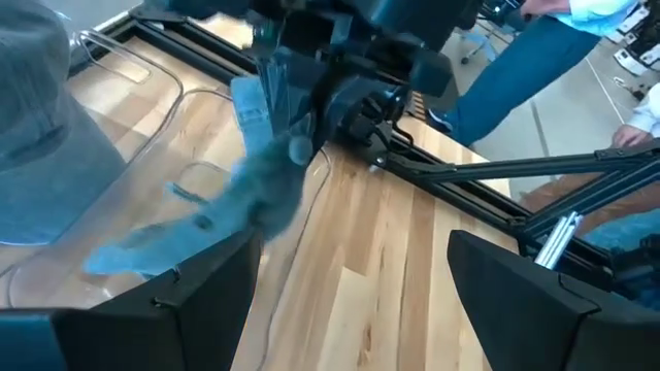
You're trying to reach the grey hat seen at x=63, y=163. Move left or right?
With respect to the fingers, the grey hat is located on the left.
How far ahead of the fingertips is the grey hat, measured along the gripper's pointing direction?
The remaining forward travel before the fingers are even with the grey hat is 18.9 cm.
